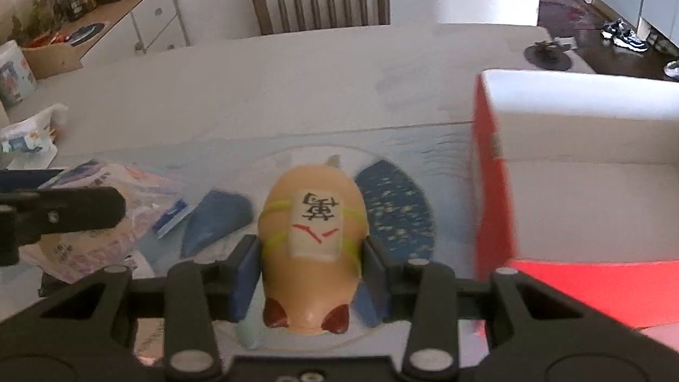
Question: Depth estimate for the tan toy at pixel [314, 215], please. In inches, please. Tell me briefly.
Answer: Looking through the camera, the tan toy at pixel [314, 215] is about 5.2 in away.

Question: The tan toy at pixel [314, 215] width (inches)? Tell me briefly.
Answer: The breadth of the tan toy at pixel [314, 215] is about 1.3 in.

